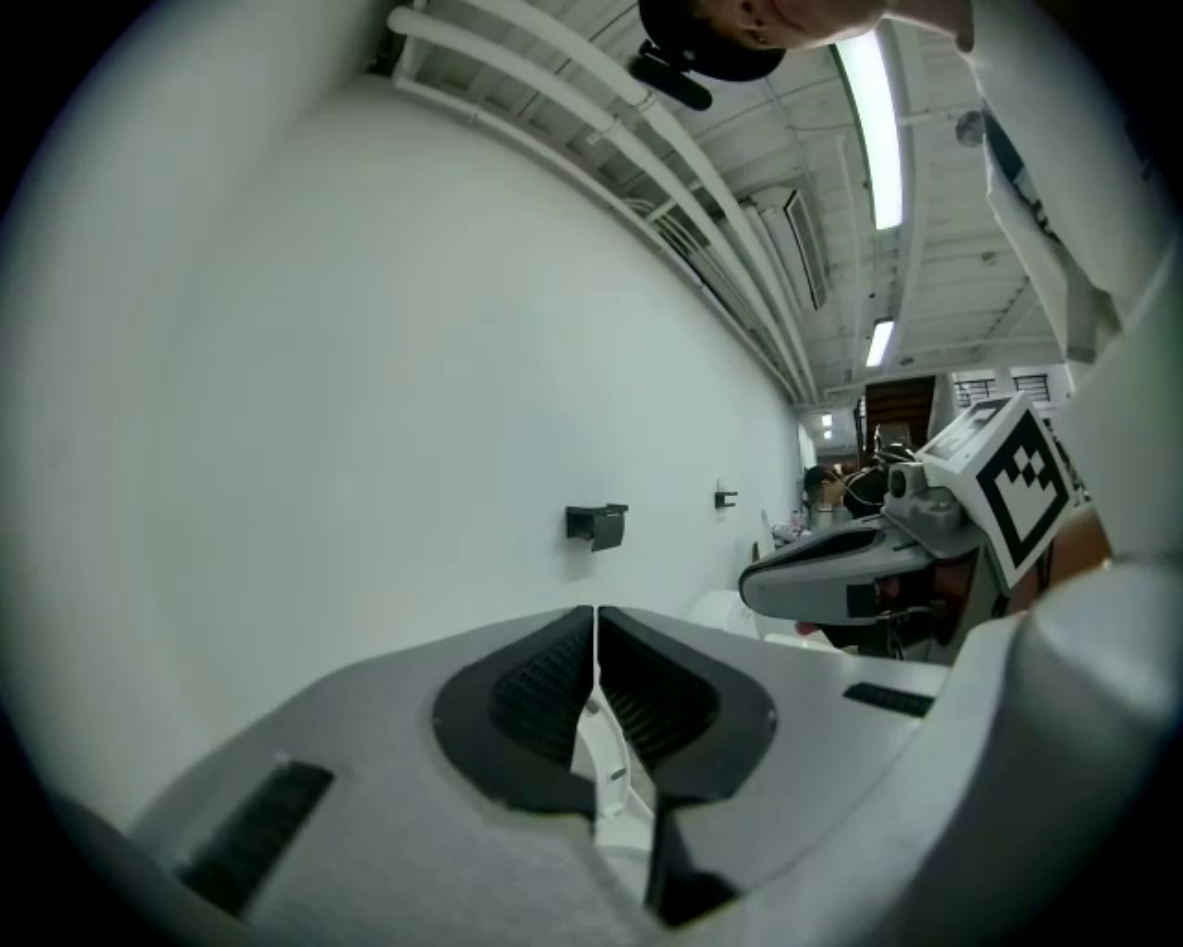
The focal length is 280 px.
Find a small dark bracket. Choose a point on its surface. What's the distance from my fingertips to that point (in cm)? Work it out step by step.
Where the fingertips would meet: pixel (607, 599), depth ≈ 11.0 cm
Small dark bracket: pixel (594, 522), depth ≈ 77.5 cm
Ahead = object depth − fingertip depth = 77.5 − 11.0 = 66.5 cm
Right of the fingertips ≈ 0.9 cm
Down from the fingertips ≈ 9.1 cm
Total distance = √(ahead² + right² + down²) = √(66.5² + 0.9² + 9.1²) = 67.1 cm
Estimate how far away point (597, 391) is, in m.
0.962
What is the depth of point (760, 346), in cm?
250.8
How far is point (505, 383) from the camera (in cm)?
72.6
